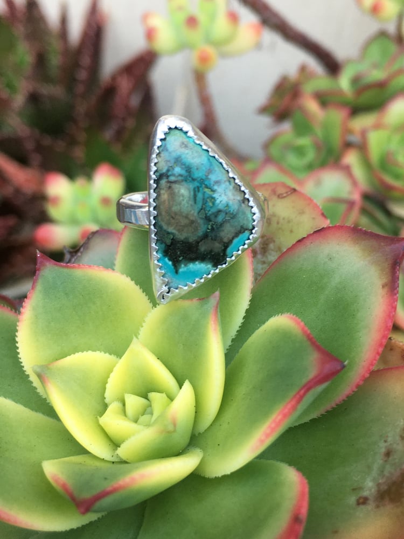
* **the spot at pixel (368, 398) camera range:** 10.4 centimetres.
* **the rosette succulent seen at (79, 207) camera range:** 19.7 centimetres.
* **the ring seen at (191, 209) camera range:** 11.2 centimetres.
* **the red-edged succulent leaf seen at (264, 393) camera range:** 10.1 centimetres.
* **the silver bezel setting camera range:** 11.2 centimetres.
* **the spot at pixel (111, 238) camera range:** 13.0 centimetres.
